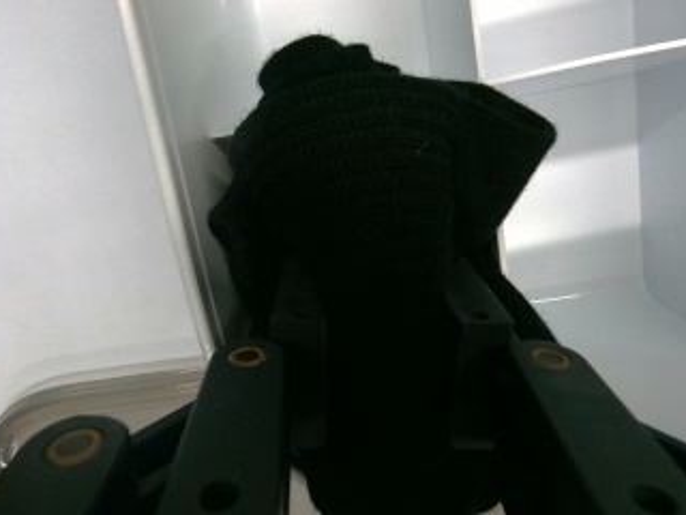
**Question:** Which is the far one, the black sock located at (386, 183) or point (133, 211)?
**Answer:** point (133, 211)

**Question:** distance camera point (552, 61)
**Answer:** roughly 150 millimetres

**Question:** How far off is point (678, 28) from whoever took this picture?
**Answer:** roughly 128 millimetres

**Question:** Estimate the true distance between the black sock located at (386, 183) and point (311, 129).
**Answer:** roughly 15 millimetres

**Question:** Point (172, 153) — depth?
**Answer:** roughly 82 millimetres

